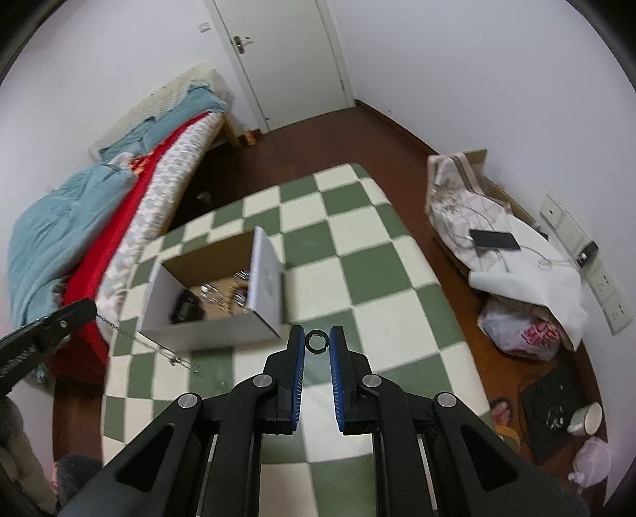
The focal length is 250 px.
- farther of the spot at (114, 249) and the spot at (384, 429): The spot at (114, 249)
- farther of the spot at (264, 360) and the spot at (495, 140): The spot at (495, 140)
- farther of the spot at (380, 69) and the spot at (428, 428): The spot at (380, 69)
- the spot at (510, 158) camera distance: 55.8 cm
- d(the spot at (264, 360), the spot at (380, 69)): 174.9 cm
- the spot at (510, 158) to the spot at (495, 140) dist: 9.4 cm
